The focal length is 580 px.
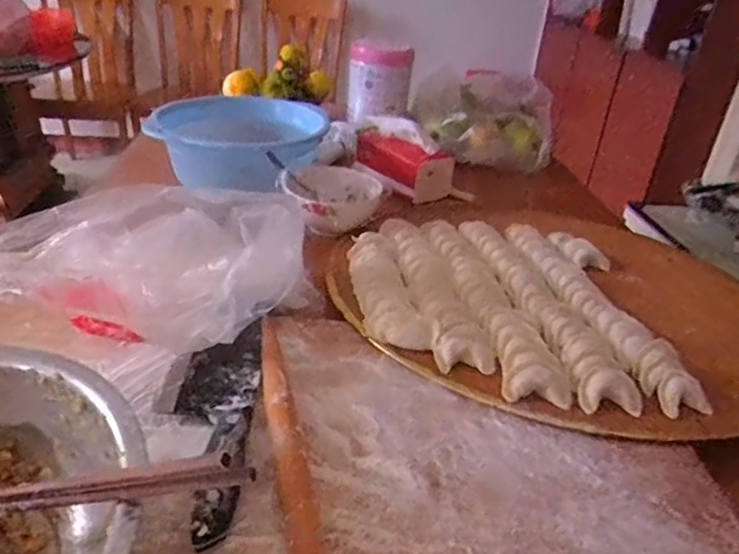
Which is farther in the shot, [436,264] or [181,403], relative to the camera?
[436,264]

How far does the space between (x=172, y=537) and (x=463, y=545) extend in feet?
0.626

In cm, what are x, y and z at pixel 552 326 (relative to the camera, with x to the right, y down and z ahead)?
(18.5, 5.0, 59.4)

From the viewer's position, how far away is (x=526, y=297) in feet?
2.106

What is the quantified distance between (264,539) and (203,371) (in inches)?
6.88

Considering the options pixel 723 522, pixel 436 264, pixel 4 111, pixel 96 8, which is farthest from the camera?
pixel 96 8

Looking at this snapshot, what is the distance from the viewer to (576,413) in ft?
1.651

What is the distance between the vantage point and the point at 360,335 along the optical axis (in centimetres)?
58.4

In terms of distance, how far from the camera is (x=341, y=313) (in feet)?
2.019

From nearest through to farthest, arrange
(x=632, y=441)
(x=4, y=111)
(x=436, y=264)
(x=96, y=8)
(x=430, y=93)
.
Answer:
(x=632, y=441) → (x=436, y=264) → (x=430, y=93) → (x=4, y=111) → (x=96, y=8)

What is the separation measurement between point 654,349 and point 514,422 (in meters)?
0.164

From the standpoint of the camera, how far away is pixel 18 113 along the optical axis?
198.4 centimetres

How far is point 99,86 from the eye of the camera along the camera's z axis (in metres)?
2.424

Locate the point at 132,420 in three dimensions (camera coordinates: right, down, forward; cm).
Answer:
(-14.7, 8.8, 36.0)

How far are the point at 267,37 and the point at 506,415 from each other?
7.108 ft

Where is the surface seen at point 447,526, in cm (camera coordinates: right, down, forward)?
(5.4, 17.2, 40.7)

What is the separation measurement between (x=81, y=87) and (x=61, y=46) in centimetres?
55.4

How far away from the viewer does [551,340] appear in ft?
1.935

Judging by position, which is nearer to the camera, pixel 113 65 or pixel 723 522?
pixel 723 522

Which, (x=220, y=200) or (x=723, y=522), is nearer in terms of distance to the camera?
(x=723, y=522)

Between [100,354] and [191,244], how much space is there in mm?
169

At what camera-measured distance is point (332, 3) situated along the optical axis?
2120 mm

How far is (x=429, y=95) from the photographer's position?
1.216 meters
